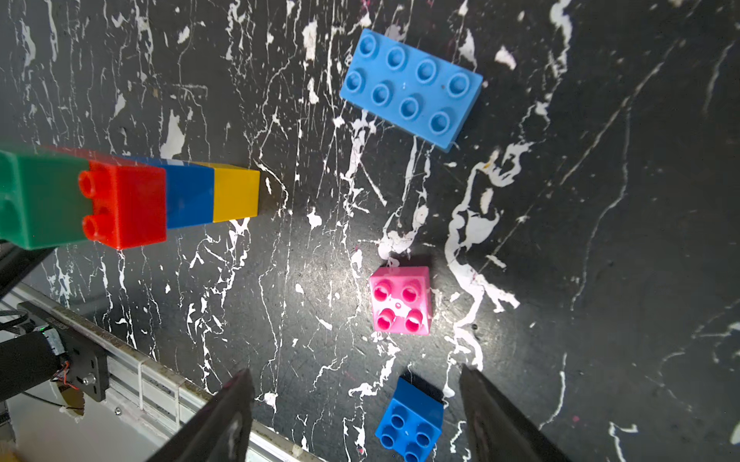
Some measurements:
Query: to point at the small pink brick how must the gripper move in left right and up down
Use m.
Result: Needs 0.021 metres right and 0.001 metres up to point at the small pink brick.
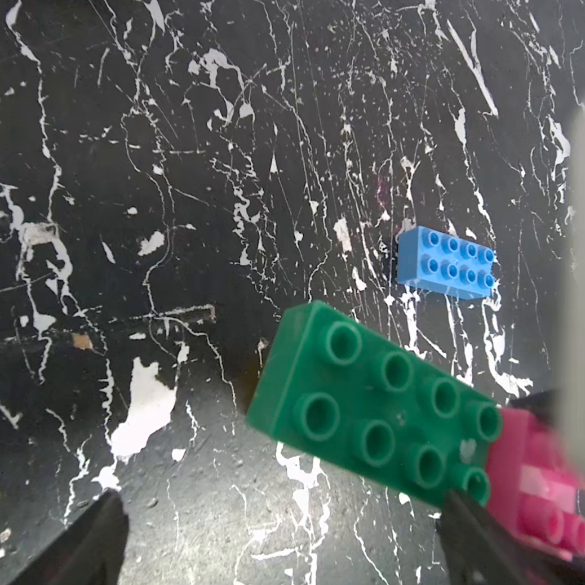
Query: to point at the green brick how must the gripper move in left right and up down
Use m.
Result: Needs 0.014 metres right and 0.029 metres up to point at the green brick.
